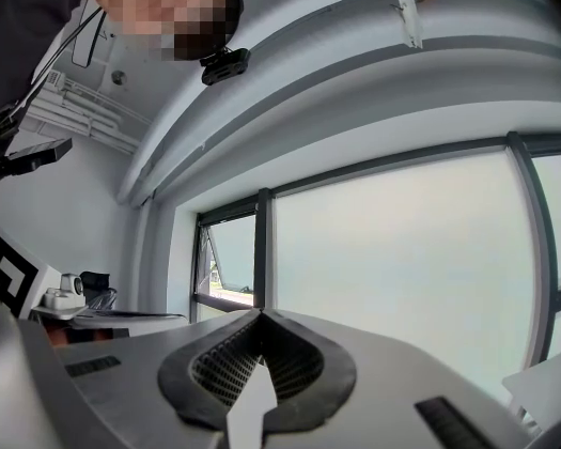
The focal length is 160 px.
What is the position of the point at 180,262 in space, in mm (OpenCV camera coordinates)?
(-947, 367, 1339)

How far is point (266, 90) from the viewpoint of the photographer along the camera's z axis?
0.599 metres

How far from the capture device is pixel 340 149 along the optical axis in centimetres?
73.9

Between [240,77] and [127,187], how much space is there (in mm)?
1640

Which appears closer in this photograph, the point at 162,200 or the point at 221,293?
the point at 221,293

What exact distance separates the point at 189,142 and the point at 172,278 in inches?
46.09

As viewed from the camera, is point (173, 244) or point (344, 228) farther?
point (173, 244)

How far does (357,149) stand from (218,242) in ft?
4.748

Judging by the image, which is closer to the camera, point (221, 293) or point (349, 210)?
point (349, 210)

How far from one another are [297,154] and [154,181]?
131.1 cm

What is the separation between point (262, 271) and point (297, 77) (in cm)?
104.3

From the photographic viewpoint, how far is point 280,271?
1.046 meters

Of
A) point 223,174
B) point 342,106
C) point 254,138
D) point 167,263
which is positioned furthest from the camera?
point 167,263

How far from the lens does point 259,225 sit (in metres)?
1.106

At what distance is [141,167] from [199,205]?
62.4 cm

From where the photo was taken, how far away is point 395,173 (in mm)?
797

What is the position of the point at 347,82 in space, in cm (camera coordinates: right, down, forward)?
(33.4, -66.0, 59.6)

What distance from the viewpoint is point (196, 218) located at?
157.5cm

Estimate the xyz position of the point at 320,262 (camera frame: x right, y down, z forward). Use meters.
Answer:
(0.232, 0.220, 0.925)

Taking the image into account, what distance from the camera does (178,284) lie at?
1.279 meters

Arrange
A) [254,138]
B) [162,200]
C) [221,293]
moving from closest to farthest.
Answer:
1. [254,138]
2. [221,293]
3. [162,200]

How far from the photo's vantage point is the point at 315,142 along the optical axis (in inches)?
27.27

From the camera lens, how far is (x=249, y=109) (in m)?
0.789
